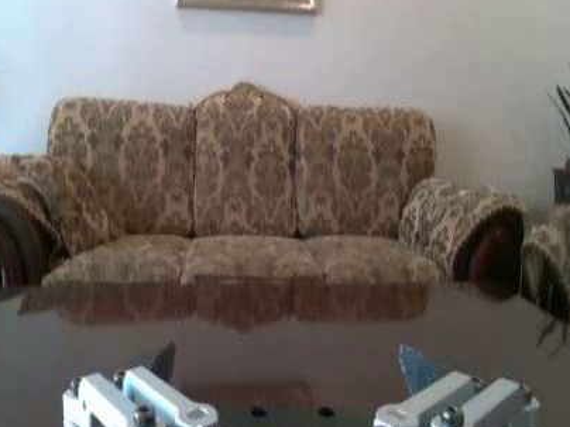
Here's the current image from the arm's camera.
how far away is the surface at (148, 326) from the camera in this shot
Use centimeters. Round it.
Somewhere near 113 centimeters.
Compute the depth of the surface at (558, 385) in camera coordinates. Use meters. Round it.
The surface at (558, 385) sits about 0.94 meters away.
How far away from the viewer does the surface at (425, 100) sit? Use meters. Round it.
About 2.79 meters.
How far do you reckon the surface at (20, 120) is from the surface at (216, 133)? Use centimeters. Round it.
About 115 centimeters apart.
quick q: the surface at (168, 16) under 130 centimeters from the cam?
no
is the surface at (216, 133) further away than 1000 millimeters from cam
yes
